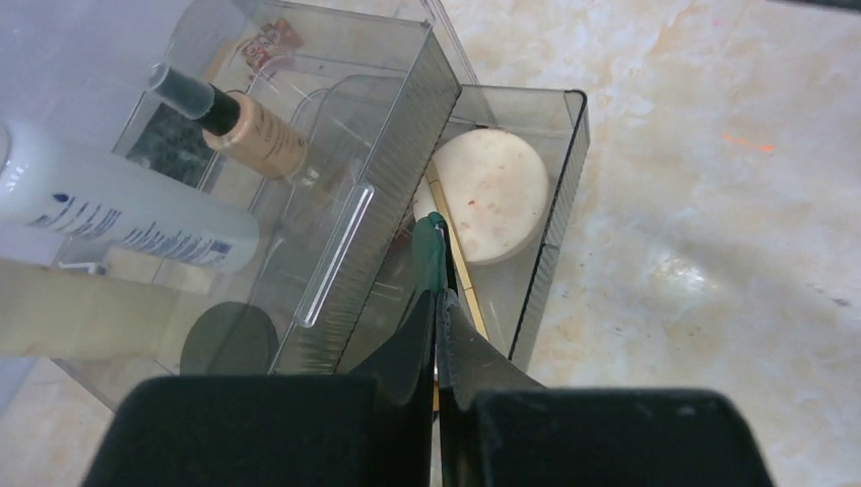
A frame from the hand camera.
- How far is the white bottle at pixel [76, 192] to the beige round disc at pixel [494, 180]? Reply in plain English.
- A string stretched from the white bottle at pixel [76, 192] to the beige round disc at pixel [494, 180] would measure 0.212 m.
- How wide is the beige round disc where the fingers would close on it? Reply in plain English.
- In reality, the beige round disc is 0.064 m wide.
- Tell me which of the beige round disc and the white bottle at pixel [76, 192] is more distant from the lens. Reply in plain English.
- Between the white bottle at pixel [76, 192] and the beige round disc, the one that lies farther from the camera is the beige round disc.
